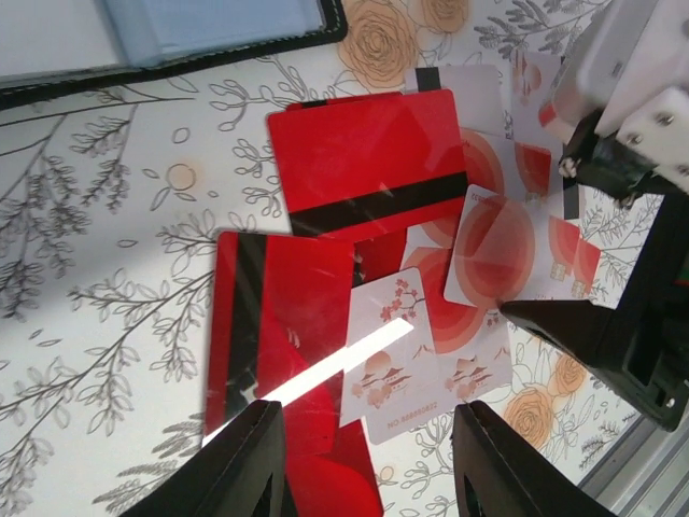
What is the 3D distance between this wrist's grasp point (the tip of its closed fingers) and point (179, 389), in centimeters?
9.4

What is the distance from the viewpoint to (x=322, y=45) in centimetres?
17.8

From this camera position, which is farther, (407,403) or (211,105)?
(407,403)

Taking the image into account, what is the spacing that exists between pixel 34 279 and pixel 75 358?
2.7cm

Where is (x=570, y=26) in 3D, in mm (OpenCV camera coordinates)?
(119, -122, 239)

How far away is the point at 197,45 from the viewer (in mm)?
144

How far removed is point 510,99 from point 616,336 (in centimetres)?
12.9

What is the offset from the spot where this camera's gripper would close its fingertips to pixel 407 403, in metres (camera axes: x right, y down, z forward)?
(0.023, 0.030, 0.112)

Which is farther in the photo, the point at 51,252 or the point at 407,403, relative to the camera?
the point at 407,403

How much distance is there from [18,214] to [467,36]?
0.19m

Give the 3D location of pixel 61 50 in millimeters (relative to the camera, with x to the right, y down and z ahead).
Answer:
(-79, -59, 133)

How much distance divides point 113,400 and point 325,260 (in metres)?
0.09

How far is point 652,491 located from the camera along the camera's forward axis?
0.30m

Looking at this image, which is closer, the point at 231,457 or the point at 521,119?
the point at 231,457

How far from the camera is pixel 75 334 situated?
148 mm

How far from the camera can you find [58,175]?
0.470 ft

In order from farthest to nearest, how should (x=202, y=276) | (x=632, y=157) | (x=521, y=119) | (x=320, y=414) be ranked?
(x=521, y=119) > (x=320, y=414) > (x=202, y=276) > (x=632, y=157)

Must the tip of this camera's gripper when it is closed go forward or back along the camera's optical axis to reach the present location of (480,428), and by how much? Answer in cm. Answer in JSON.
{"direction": "back", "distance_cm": 1.9}

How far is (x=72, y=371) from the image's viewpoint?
5.85 inches

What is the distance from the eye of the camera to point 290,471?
0.603ft

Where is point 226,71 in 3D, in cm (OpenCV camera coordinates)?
(-4.1, -6.5, 16.3)

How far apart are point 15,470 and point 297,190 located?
0.13 metres

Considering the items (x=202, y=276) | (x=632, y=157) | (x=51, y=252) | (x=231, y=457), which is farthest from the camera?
(x=202, y=276)

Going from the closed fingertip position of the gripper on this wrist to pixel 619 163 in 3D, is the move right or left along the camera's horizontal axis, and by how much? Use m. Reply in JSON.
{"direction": "right", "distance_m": 0.069}

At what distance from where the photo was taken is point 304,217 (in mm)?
179

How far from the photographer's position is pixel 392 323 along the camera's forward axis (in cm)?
20.0

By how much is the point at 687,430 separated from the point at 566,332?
9.49 inches
